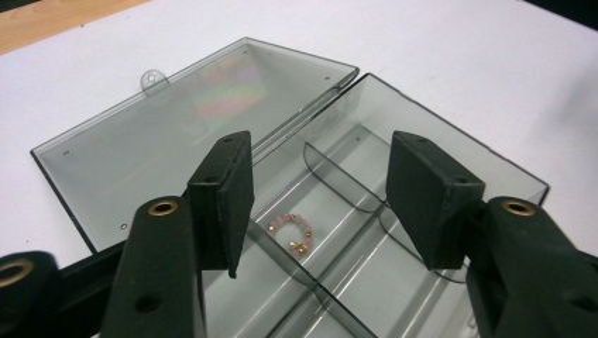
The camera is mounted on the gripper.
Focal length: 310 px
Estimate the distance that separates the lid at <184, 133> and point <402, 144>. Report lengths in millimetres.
167
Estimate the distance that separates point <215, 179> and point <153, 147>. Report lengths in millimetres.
153
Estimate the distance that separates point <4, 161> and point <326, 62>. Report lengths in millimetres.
248
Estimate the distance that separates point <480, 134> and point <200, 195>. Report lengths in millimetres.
241
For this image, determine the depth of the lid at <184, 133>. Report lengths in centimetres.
21.8
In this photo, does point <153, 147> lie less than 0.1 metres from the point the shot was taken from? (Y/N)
N.
